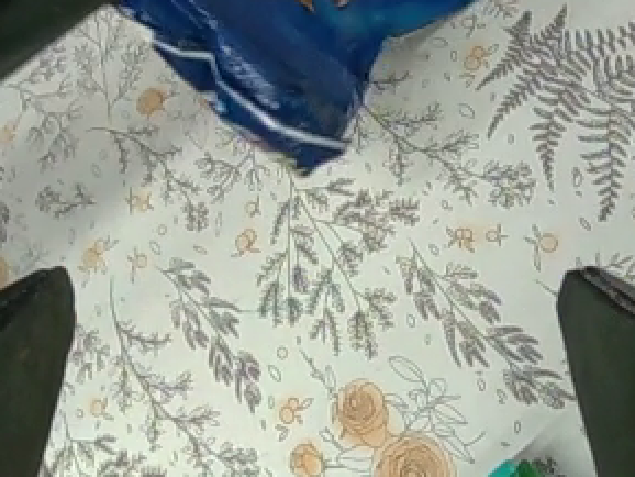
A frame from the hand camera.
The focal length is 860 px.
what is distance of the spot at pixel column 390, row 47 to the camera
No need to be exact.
approximately 19 inches
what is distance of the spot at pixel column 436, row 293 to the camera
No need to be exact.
approximately 17 inches
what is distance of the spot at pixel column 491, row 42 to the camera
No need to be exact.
approximately 18 inches
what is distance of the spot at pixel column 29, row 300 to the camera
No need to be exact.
approximately 5 inches
